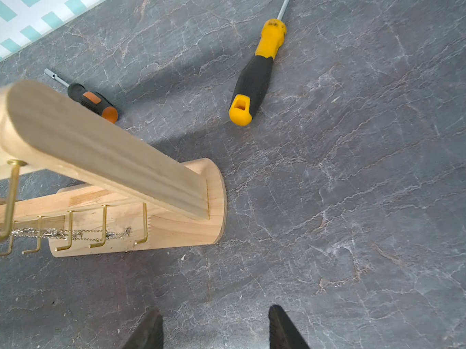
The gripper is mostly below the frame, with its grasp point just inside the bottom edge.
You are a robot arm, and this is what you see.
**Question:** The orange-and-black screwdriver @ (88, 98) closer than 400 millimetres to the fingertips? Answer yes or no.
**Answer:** yes

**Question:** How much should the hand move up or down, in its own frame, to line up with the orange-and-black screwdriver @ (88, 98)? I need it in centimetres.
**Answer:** It's 6.1 centimetres up.

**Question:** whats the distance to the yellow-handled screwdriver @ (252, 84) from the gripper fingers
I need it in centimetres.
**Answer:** 21.9 centimetres from the fingertips.

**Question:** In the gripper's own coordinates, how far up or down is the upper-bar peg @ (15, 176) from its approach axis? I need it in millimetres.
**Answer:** You'd move 50 millimetres up.

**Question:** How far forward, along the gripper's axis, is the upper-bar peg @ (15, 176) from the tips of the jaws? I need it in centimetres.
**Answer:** 3.3 centimetres from the fingertips.

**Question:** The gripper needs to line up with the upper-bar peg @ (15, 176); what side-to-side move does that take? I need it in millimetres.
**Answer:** Just about 90 millimetres left.

